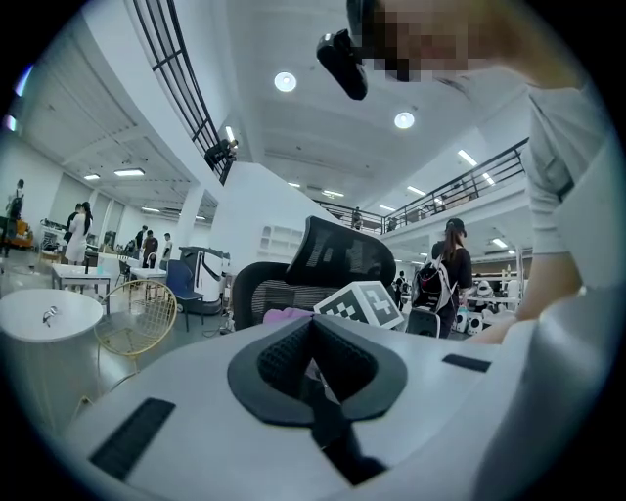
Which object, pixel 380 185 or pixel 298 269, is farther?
pixel 380 185

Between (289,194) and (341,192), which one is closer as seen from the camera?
(289,194)

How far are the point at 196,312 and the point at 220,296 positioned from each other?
52.2 cm

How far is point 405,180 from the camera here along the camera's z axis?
5.28 metres

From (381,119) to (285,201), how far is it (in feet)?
12.91

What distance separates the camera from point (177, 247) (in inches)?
83.14

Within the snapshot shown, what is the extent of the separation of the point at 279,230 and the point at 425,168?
576.4 centimetres

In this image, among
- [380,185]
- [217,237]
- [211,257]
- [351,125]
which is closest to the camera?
[211,257]

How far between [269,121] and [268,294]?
6.16 metres

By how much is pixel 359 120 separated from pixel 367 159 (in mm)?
1636

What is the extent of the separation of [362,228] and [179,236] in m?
5.77

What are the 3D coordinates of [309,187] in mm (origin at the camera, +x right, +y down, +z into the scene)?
(-43, -3041, 7481)

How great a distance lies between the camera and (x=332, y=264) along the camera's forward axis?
0.34 meters

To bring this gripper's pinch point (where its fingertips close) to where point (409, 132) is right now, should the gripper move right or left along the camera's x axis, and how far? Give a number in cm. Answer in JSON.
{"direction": "right", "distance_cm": 306.1}

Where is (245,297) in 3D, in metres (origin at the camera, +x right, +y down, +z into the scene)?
(-0.118, 0.098, 0.249)

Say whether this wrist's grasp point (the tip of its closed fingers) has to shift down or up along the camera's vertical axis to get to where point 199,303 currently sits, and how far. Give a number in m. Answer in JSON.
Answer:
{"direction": "down", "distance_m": 0.826}

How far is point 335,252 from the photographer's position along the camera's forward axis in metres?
0.35

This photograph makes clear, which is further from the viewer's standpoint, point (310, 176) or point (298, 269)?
point (310, 176)

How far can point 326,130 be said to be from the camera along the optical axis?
4.39m

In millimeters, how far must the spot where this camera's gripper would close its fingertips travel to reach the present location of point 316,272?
204

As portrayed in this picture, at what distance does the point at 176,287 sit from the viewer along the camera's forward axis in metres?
1.46

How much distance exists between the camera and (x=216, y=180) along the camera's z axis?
2842mm

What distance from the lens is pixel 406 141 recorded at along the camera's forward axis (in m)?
3.72

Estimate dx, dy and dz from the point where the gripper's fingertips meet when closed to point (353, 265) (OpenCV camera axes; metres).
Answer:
(0.106, 0.002, 0.268)

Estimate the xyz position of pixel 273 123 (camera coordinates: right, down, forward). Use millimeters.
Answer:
(-1334, -4377, 4347)

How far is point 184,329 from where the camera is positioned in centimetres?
125.5

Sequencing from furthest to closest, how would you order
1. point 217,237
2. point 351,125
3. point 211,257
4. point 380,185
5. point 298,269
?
point 380,185
point 351,125
point 217,237
point 211,257
point 298,269
